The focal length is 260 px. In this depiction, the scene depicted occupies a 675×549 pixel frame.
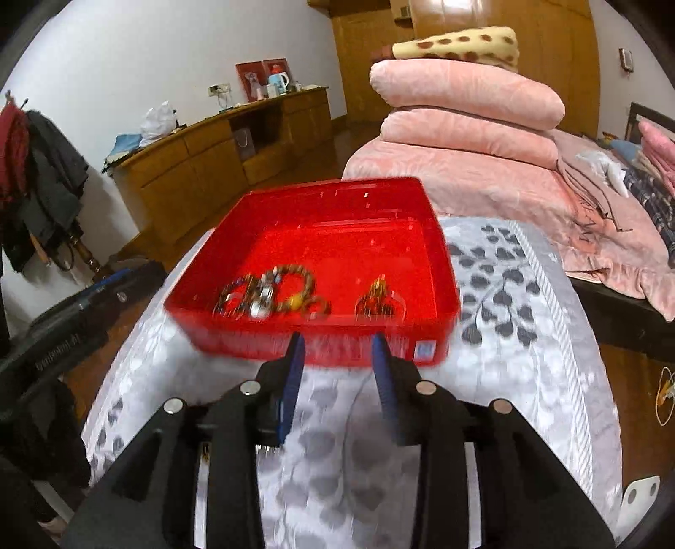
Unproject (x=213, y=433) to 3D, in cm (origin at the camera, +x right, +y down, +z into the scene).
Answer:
(-3.4, 4.2, 5.5)

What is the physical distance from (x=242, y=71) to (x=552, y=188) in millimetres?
2542

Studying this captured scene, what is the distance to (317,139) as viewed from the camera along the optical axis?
7.599ft

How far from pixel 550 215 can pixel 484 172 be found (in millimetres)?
219

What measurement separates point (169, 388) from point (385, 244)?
0.301m

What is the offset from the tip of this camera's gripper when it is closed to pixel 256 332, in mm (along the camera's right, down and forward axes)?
(-61, 4, 53)

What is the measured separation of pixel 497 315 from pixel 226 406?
0.240 m

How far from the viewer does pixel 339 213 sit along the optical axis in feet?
1.172

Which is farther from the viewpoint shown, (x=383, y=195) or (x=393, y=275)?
(x=383, y=195)

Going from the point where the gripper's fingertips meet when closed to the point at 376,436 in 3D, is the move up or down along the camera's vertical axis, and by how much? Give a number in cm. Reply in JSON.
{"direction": "down", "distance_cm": 7.9}

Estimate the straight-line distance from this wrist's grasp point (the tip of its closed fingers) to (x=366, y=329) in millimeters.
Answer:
37

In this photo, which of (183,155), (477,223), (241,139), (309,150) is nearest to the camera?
(477,223)

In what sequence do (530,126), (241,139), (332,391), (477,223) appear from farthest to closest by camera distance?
1. (241,139)
2. (530,126)
3. (477,223)
4. (332,391)

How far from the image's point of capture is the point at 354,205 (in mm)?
346

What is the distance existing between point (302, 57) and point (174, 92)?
1793 mm

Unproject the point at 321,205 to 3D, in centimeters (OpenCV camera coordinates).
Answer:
(-2.4, -10.0, 35.2)

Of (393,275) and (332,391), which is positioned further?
(393,275)

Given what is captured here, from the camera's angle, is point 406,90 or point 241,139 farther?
point 241,139

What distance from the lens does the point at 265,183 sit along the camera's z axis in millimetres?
1822

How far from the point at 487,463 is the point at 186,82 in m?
2.368

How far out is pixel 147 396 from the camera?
0.645 feet

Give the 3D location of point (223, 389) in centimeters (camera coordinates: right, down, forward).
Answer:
(-10.5, 10.2, 20.3)

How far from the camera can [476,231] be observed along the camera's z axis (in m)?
0.312

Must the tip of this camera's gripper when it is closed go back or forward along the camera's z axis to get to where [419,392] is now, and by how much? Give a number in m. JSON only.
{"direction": "back", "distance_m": 0.055}

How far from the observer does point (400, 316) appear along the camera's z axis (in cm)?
23.8

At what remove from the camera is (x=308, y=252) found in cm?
33.4

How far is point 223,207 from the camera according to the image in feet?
5.224
